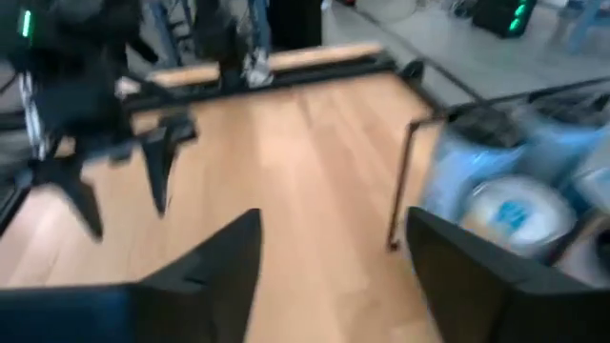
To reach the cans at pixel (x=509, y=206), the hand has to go right.
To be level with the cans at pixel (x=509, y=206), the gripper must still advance 8.0 centimeters.
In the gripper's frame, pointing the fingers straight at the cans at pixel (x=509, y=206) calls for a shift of 12.0 centimeters to the right and 3.4 centimeters down.
